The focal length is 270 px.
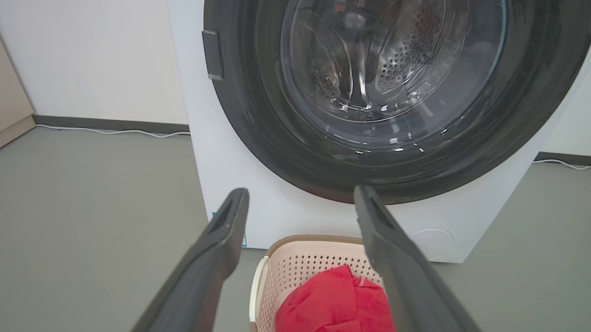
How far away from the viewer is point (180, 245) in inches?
26.40

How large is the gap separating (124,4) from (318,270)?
39.06 inches

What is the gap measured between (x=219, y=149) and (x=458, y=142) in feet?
1.285

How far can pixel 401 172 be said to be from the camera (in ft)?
1.432

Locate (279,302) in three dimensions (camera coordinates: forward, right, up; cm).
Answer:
(53.7, -3.1, -27.1)

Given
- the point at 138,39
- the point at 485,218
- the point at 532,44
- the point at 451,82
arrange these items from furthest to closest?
the point at 138,39 → the point at 485,218 → the point at 451,82 → the point at 532,44

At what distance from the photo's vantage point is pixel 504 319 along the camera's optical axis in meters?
0.542

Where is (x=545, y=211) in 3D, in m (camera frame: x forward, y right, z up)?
(0.802, 0.801, -0.148)

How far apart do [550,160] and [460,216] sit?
0.898 m

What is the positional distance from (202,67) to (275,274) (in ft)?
1.249

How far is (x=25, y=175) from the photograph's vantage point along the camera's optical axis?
0.870 meters

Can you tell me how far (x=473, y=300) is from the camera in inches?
22.67

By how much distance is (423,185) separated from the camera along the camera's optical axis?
1.448 ft

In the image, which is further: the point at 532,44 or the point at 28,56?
the point at 28,56

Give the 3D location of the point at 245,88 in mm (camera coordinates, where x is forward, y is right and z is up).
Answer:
(380, -72, 111)

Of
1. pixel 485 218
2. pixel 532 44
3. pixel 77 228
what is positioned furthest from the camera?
pixel 77 228

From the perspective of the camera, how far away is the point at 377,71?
40.3cm

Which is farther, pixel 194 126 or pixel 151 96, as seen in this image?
pixel 151 96

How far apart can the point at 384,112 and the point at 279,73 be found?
18.3 centimetres

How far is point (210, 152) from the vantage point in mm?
480

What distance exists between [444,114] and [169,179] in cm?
80.2

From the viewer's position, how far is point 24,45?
928mm

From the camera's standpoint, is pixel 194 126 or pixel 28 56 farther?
pixel 28 56
